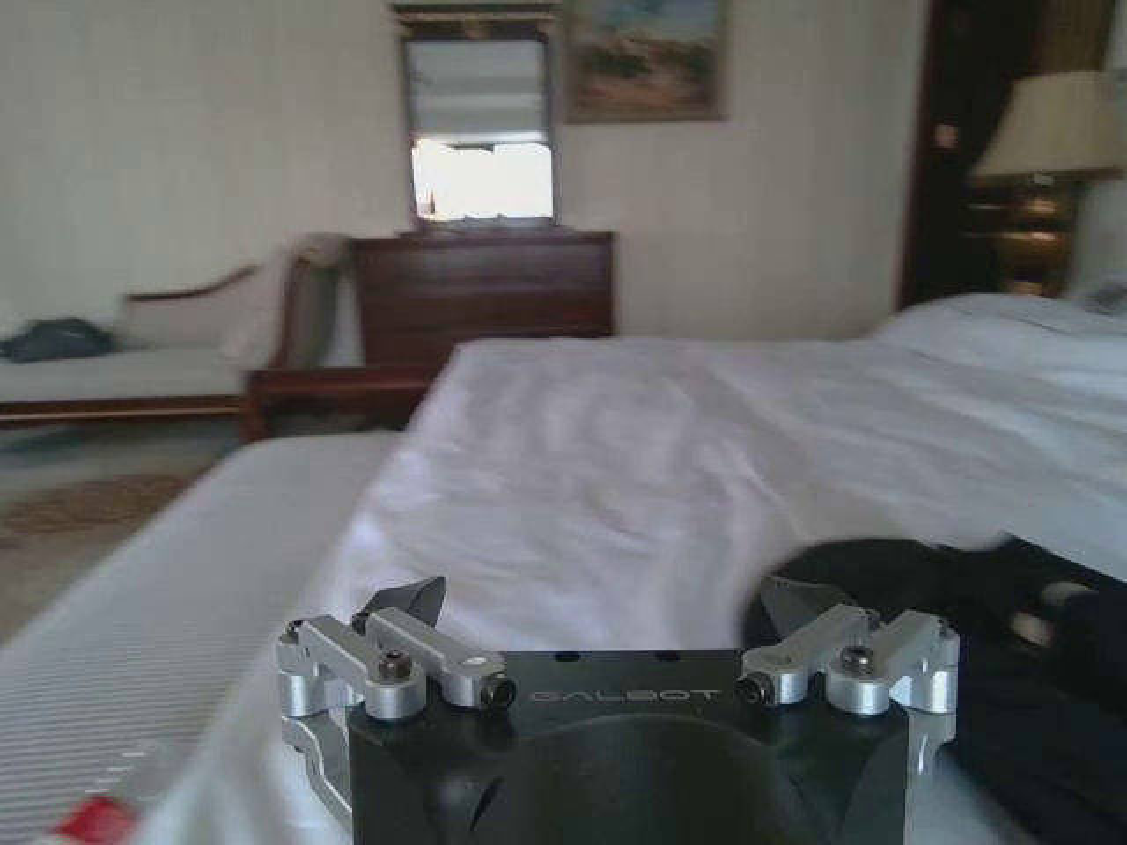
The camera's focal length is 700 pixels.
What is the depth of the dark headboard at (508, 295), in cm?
300.9
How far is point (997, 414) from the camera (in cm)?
92.0
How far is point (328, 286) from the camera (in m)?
3.02
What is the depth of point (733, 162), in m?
3.36
